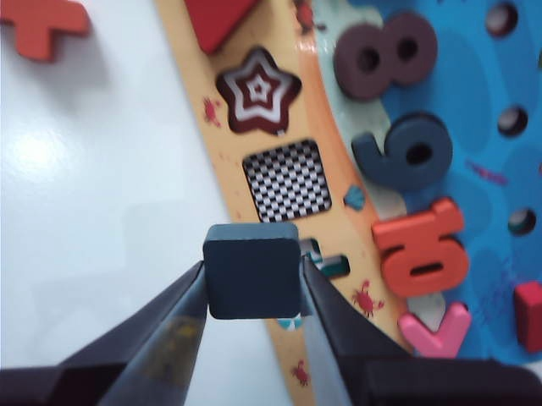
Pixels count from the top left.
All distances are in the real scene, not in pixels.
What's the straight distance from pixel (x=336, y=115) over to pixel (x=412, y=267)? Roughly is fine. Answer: 3 inches
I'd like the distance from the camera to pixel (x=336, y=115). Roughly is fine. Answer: 6 inches
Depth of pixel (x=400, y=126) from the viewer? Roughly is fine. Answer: 6 inches
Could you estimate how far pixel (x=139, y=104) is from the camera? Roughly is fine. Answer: 6 inches
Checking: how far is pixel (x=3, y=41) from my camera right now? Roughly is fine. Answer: 6 inches
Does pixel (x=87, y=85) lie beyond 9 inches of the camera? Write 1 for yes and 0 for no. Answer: 0
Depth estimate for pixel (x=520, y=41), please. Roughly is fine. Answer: 6 inches
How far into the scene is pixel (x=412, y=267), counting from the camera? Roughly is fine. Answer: 7 inches
